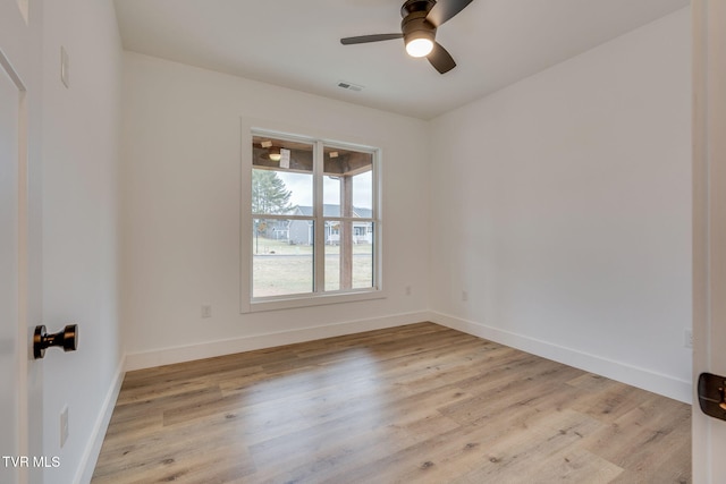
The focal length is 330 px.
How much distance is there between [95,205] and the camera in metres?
1.77

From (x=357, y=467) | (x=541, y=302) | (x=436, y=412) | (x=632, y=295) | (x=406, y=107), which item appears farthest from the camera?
(x=406, y=107)

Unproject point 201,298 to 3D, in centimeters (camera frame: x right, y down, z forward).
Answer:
(-151, 53, 309)

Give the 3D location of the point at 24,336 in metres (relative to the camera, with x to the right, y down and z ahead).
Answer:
(-0.66, 0.18, 0.64)

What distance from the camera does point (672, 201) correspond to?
234 cm

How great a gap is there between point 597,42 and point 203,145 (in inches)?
137

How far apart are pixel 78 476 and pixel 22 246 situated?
134 centimetres

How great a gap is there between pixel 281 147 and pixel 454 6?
2247 millimetres

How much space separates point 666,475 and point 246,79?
416 cm

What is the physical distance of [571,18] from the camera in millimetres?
2385

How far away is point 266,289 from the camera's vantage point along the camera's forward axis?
3.48m

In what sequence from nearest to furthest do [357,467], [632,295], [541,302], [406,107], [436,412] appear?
1. [357,467]
2. [436,412]
3. [632,295]
4. [541,302]
5. [406,107]

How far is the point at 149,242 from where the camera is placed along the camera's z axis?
2869mm

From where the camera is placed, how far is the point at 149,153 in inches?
113

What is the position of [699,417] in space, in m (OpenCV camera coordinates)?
(0.53, 0.28, 0.52)

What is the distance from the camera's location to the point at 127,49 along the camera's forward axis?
278 centimetres

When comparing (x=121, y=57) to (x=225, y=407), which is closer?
(x=225, y=407)

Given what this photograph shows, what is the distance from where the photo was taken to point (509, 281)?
344 centimetres

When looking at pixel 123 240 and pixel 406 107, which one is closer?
pixel 123 240

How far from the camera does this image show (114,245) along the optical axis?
2340 mm

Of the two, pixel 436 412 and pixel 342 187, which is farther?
pixel 342 187

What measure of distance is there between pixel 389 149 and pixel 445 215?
1112 mm

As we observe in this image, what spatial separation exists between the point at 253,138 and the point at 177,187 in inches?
36.2
